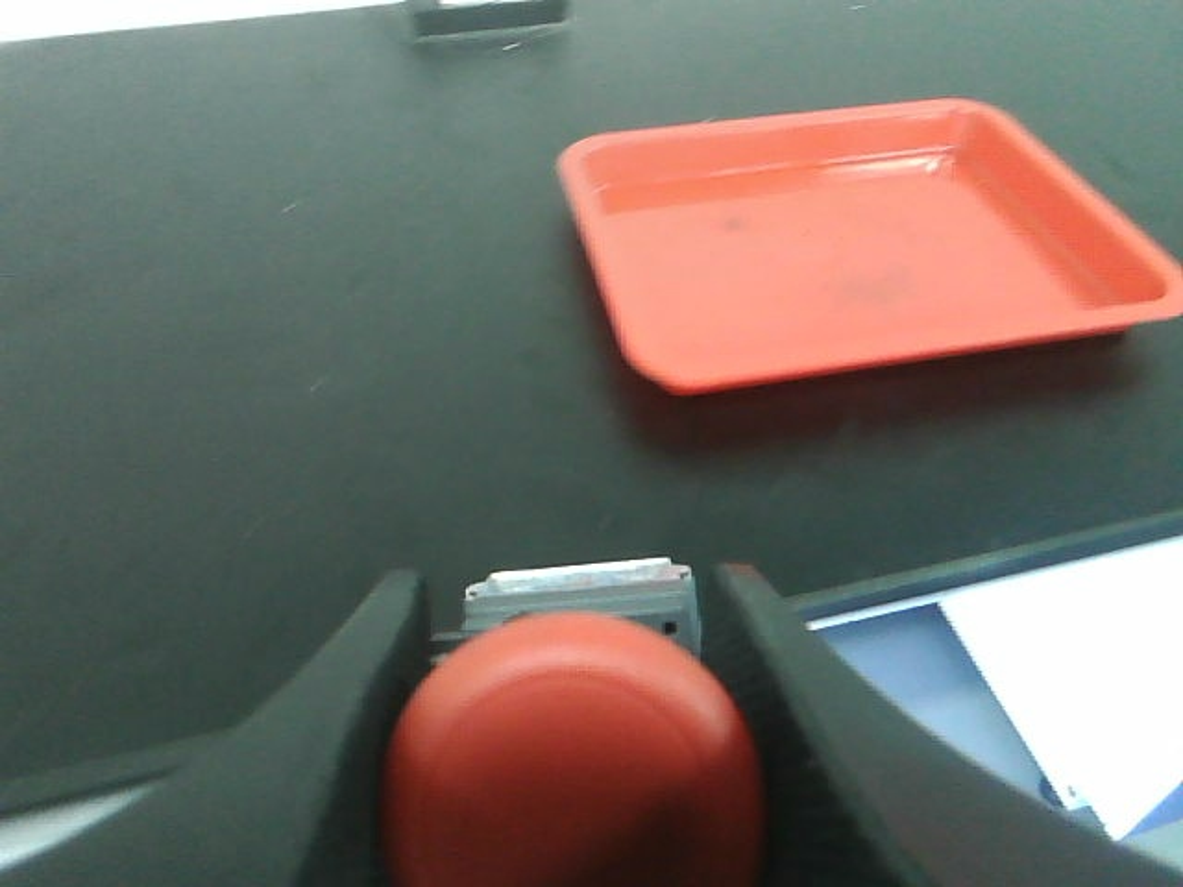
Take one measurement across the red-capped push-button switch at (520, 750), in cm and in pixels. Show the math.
Physical size ≈ 3.7 cm
Edge pixels: (390, 750), (755, 750)
Size in pixels = 755 − 390 = 365 px
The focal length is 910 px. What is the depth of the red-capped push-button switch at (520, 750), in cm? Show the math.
Depth = focal length × physical size / size in pixels = 910 × 3.7 / 365 = 9.2 cm
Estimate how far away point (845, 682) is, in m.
0.09
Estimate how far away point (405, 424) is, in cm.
49.5
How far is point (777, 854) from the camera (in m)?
0.09
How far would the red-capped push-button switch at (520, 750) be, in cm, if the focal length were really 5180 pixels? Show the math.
Depth = focal length × physical size / size in pixels = 5180 × 3.7 / 365 = 52.5 cm
